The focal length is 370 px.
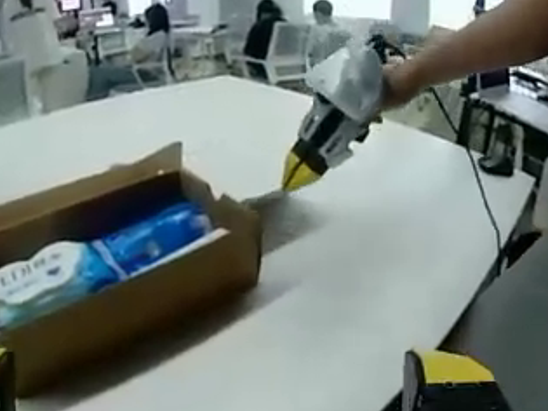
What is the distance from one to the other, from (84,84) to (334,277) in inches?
125.21

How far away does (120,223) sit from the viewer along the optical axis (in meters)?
0.421

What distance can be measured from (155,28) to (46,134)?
2579 mm

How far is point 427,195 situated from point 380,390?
0.403 meters

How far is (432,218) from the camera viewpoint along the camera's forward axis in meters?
0.552

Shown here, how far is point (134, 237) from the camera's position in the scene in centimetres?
37.1

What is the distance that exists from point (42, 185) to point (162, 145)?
0.271 metres

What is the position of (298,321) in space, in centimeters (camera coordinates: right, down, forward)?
(2.8, 11.9, 37.0)

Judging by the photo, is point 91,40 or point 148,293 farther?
point 91,40

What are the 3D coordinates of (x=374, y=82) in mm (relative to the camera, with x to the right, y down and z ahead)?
(110, -126, 364)

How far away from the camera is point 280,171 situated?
2.184 feet

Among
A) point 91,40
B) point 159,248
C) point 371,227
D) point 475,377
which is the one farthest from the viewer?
point 91,40

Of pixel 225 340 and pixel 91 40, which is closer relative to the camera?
pixel 225 340

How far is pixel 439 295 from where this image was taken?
1.337 feet

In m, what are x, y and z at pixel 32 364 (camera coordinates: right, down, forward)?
(-0.197, 0.139, 0.241)

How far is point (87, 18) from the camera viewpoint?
116.28 inches

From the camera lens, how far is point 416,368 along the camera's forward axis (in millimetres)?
101

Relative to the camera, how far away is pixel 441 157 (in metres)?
0.765

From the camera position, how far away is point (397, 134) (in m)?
0.874

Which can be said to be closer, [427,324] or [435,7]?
[427,324]

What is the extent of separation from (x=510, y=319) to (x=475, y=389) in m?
0.266

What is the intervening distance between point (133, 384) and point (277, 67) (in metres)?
3.077

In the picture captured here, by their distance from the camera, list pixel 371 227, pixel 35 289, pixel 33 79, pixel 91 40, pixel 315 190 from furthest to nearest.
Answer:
pixel 91 40 > pixel 33 79 > pixel 315 190 > pixel 371 227 > pixel 35 289
